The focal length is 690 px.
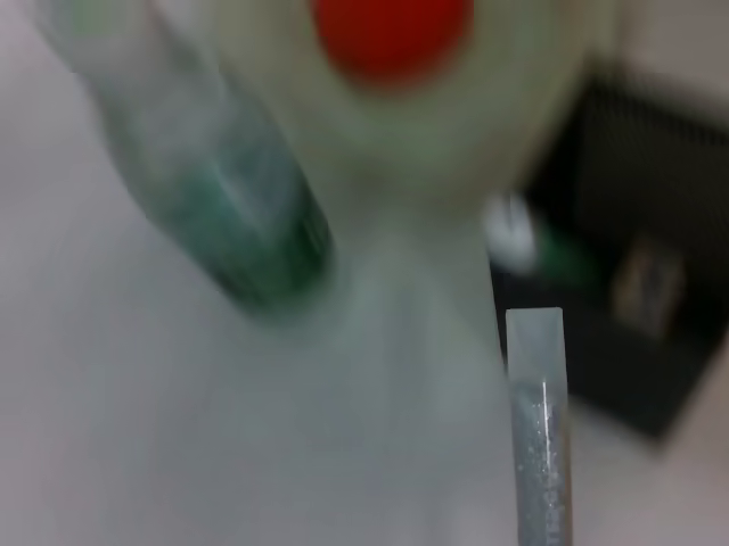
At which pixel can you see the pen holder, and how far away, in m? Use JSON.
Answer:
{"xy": [638, 364], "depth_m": 0.225}

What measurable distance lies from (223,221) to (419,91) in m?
0.180

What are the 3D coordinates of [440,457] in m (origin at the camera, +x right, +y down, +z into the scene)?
(0.030, 0.082, 0.308)

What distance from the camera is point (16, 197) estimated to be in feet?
1.418

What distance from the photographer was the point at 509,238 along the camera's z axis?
222 mm

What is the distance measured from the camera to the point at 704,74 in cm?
36.0

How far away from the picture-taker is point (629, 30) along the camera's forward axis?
374 mm

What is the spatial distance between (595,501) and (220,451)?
6.74 inches

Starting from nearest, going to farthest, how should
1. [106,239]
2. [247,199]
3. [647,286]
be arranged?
[247,199] → [647,286] → [106,239]

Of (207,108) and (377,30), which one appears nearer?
(207,108)

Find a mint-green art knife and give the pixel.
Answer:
(535, 243)

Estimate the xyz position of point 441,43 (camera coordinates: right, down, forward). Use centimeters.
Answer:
(3.7, -12.4, 37.2)

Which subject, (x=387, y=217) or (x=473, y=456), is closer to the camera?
(x=473, y=456)

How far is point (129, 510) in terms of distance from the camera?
1.085 ft

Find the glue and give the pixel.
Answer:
[535, 432]

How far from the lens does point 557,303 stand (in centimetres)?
22.1

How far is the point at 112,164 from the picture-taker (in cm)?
42.8

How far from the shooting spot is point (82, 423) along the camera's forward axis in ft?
1.168

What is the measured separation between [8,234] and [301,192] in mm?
238

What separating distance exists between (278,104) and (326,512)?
0.222 m
